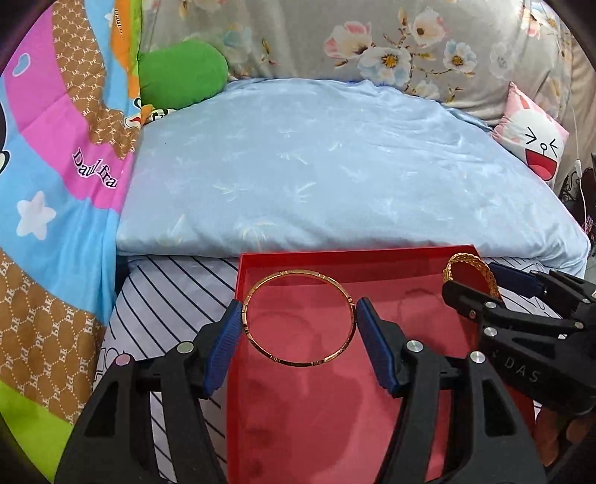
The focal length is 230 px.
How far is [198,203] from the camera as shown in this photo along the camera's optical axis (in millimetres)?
238

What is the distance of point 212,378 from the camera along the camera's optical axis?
61 millimetres

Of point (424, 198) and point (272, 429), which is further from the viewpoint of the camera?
point (424, 198)

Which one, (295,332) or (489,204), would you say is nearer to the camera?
(295,332)

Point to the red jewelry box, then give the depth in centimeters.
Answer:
[298,427], 13.0 centimeters

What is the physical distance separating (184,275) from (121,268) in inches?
3.91

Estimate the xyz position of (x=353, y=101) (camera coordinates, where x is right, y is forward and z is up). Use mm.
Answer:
(167, 586, 427)

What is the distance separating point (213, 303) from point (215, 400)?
0.092 m

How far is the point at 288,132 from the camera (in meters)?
0.379

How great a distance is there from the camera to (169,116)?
1.660ft

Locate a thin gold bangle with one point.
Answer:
(298, 318)

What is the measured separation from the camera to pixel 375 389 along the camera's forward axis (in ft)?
0.495

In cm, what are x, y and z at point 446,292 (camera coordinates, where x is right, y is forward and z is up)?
(10.1, 13.1, -3.4)

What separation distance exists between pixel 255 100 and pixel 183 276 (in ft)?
1.788

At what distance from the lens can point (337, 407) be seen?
0.142 meters

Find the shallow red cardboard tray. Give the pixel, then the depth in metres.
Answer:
[372, 256], 0.193 metres

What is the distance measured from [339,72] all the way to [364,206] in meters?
0.767

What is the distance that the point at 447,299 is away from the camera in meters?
0.129

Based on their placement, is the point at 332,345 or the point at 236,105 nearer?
the point at 332,345

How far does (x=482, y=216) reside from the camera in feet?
0.829
